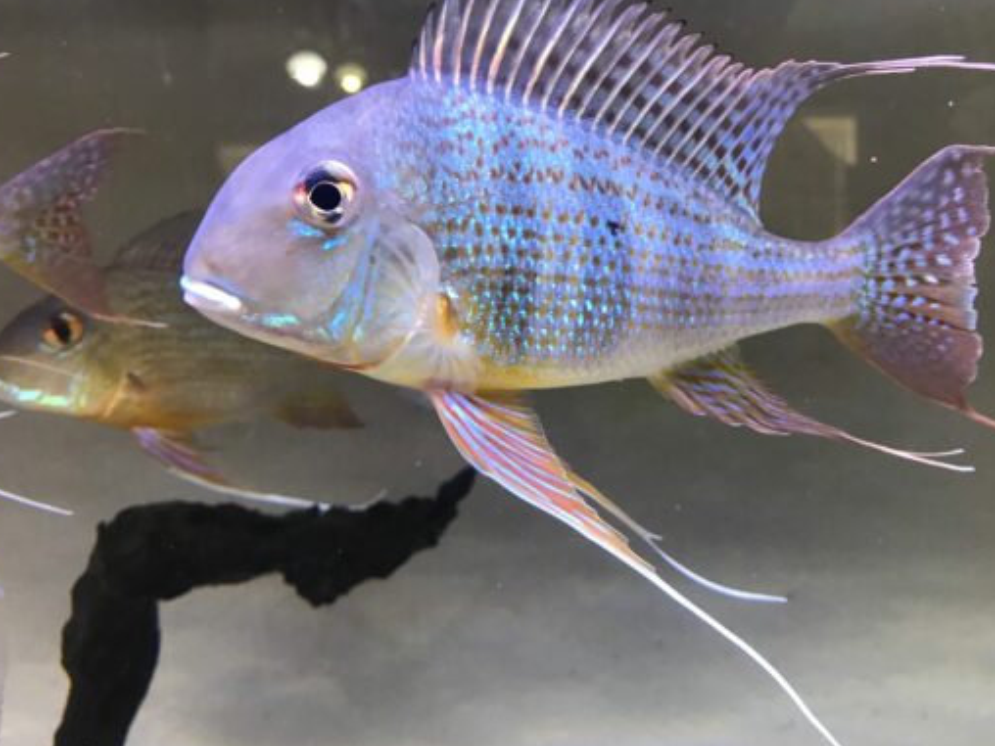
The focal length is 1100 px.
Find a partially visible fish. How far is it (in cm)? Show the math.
Location: (157, 367)
Edge pixels: (4, 327), (357, 418)
Size in the image = sqrt((357 - 4)**2 + (418 - 327)**2) = 365 px
Actual size ~ 9.8 cm
Distance from the camera = focal length * actual size / size in the image = 1100 * 9.8 / 365 = 29.5 cm
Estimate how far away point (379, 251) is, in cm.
19.0
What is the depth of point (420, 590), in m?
0.381
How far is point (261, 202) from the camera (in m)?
0.188
